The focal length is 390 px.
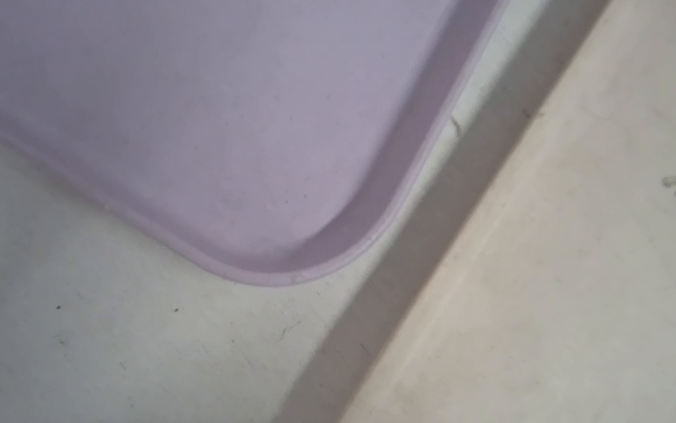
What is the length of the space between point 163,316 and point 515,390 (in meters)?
0.094

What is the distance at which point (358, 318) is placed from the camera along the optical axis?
101 mm

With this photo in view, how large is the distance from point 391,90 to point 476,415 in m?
0.082

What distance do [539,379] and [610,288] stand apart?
1.15 inches

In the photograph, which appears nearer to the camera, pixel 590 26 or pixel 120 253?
pixel 120 253

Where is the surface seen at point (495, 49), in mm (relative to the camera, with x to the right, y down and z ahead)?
(40, -39, 112)

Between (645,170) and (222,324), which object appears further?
(645,170)

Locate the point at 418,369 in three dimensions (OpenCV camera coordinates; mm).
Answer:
(20, 39, 103)

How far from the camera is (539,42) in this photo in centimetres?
11.3

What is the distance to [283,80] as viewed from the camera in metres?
0.103

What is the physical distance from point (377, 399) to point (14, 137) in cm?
11.5

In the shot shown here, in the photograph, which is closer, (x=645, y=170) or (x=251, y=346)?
(x=251, y=346)

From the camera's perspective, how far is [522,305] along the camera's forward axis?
4.32 inches

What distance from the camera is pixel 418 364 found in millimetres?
103

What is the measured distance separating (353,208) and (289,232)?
0.057 feet

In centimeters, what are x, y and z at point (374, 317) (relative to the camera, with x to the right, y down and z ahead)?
(0.9, 2.6, 10.2)

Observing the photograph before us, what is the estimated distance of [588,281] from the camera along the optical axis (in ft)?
0.370

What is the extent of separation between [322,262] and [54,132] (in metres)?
0.078

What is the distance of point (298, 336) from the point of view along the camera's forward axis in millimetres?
99

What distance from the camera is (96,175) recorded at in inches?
3.73

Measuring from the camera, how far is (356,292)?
101mm
